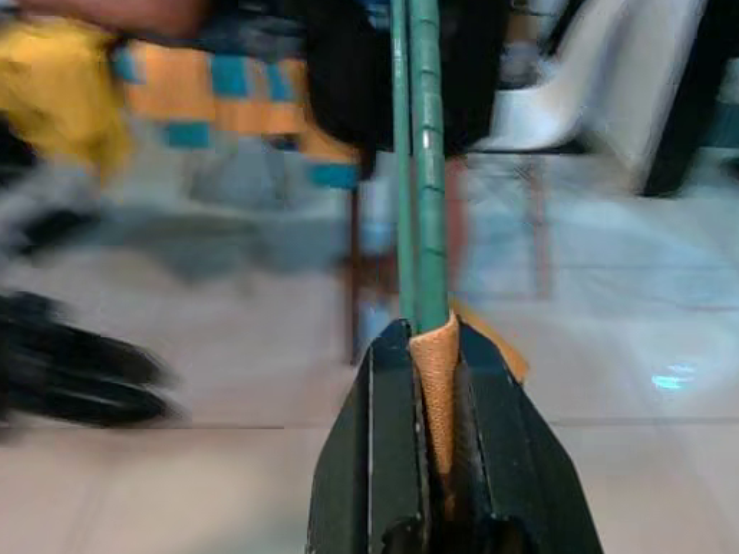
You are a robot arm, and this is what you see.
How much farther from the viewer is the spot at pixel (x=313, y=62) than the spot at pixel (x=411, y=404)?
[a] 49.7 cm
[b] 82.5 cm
[b]
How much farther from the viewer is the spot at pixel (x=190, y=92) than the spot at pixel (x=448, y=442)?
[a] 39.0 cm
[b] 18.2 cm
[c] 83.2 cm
[c]
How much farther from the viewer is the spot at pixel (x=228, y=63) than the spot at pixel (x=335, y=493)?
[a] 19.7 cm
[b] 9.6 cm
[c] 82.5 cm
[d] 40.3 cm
[c]
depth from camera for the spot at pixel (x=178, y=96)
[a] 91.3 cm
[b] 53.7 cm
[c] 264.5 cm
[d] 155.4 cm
[a]
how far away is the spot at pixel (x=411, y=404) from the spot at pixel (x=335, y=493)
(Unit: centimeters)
1.5 cm
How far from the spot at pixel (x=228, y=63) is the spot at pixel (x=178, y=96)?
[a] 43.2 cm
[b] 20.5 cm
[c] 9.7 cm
[c]
